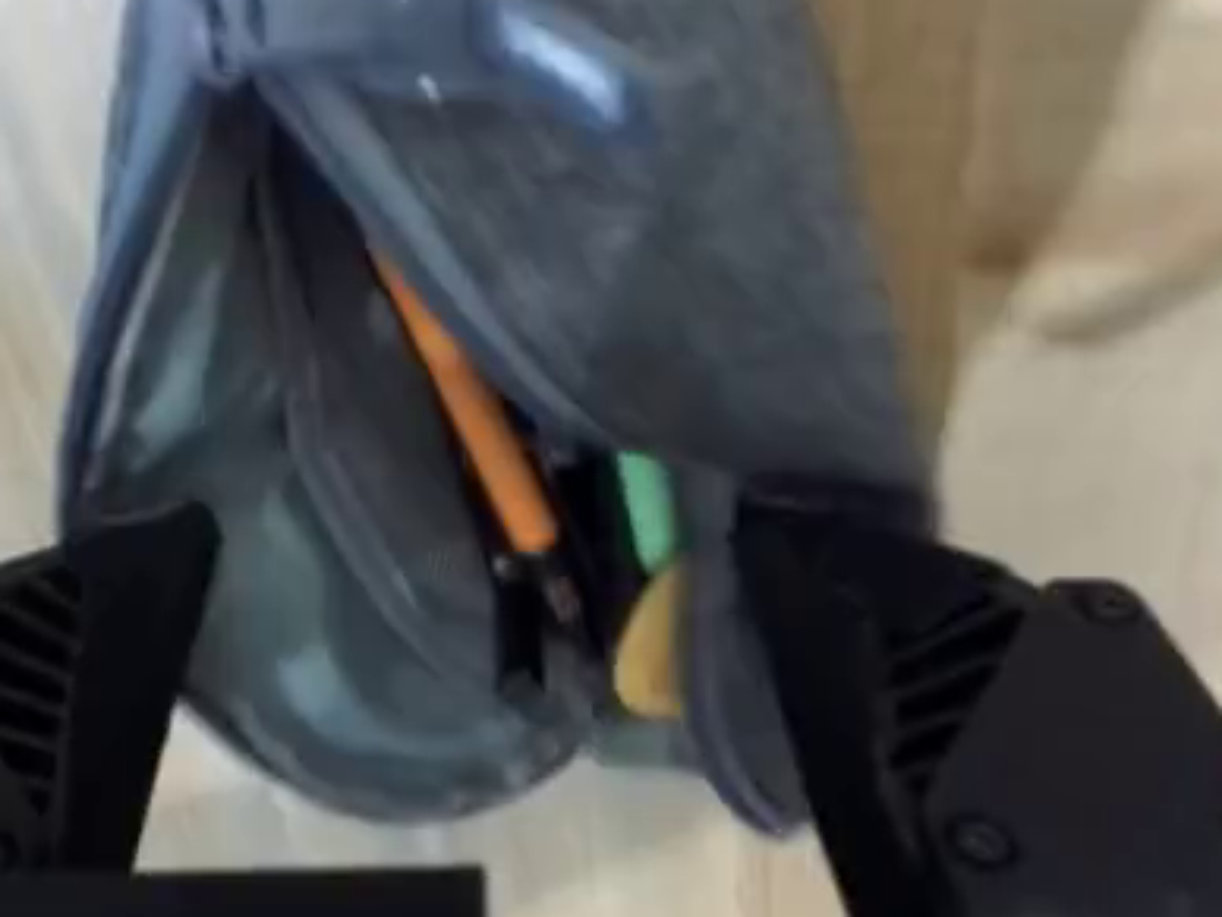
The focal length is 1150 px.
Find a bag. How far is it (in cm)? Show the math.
Location: (492, 89)
Edge pixels: (80, 343), (895, 369)
Span in the image = sqrt((895 - 80)^2 + (369 - 343)^2) = 815 px
Physical span ≈ 13.1 cm
Distance = focal length * physical span / span in the image = 1150 * 13.1 / 815 = 18.5 cm
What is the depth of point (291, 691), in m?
0.20
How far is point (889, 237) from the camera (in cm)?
21.5
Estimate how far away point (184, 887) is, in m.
0.10
